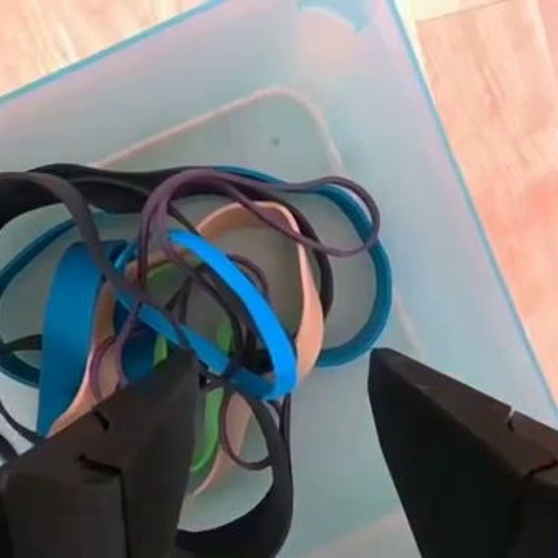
Tell me the along-axis distance from the gripper's tips to the translucent teal plastic bin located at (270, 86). Measure in centimetres.
10.5 cm
vertical offset of the translucent teal plastic bin from the tool axis in the gripper's frame? Measure in centimetres.
Up by 5.8 cm
